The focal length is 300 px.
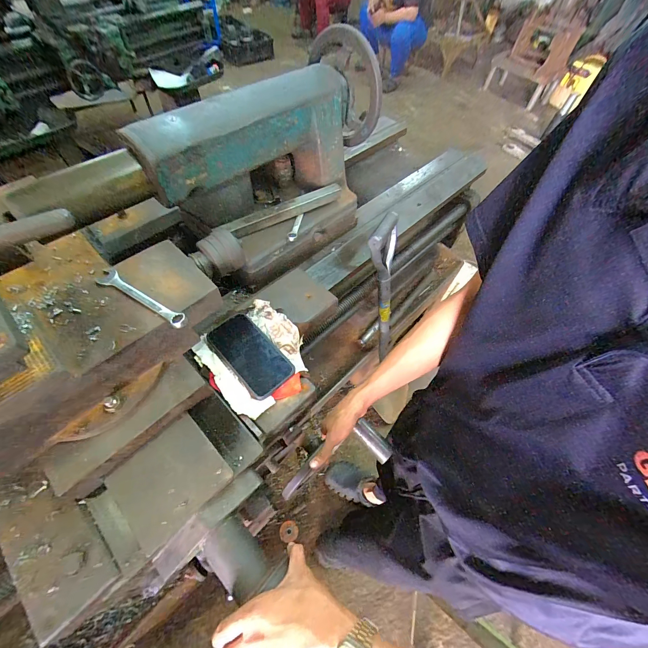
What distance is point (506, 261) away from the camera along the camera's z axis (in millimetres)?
311

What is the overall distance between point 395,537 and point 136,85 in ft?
8.691

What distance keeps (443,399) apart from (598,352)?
0.237 m

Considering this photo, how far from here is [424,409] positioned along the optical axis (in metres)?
0.478

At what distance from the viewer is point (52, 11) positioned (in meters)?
1.515

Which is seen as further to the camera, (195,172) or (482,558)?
(195,172)

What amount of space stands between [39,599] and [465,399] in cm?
56.6

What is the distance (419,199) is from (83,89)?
2.069m

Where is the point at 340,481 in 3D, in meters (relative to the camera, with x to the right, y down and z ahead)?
(0.062, 0.604, 1.160)

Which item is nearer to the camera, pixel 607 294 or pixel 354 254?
pixel 607 294

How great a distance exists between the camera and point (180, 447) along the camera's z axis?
0.432 meters

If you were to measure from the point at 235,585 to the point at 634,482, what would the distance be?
0.415 meters

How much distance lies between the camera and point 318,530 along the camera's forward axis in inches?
43.48

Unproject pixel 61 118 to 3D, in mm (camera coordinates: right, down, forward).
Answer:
(-1732, -1358, 1996)

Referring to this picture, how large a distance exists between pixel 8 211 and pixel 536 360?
63.7cm

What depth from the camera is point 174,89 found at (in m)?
2.136

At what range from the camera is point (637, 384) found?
19.3cm

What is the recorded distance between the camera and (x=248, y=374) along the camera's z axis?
0.506 meters

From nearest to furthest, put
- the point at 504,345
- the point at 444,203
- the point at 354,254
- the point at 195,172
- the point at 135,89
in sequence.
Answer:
the point at 504,345
the point at 195,172
the point at 354,254
the point at 444,203
the point at 135,89

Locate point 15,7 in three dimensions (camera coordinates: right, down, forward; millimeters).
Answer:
(-1503, -1542, 1474)

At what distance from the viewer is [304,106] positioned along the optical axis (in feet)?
1.902

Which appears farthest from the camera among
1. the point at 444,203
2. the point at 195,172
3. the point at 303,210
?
the point at 444,203

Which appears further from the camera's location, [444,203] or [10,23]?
[10,23]
